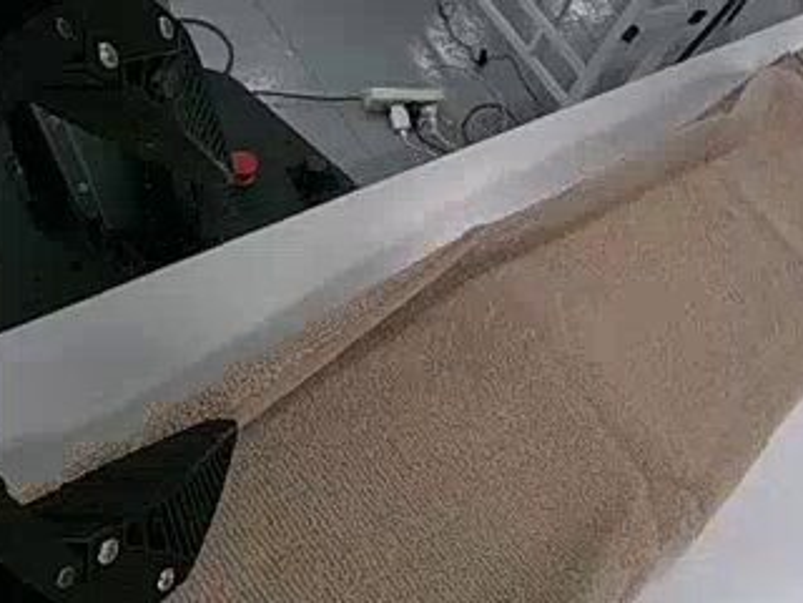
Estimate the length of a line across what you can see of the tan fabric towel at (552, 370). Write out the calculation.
Physical span ≈ 15.7 cm
Opposite edges: (472, 234), (664, 559)
Span in the image = sqrt((664 - 472)^2 + (559 - 234)^2) = 377 px
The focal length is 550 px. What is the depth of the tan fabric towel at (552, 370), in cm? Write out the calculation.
Depth = focal length * physical span / span in the image = 550 * 15.7 / 377 = 22.9 cm
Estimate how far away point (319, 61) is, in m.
1.400
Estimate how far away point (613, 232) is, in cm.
29.0
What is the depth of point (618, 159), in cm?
32.7
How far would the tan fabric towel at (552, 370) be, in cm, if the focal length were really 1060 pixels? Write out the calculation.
Depth = focal length * physical span / span in the image = 1060 * 15.7 / 377 = 44.1 cm
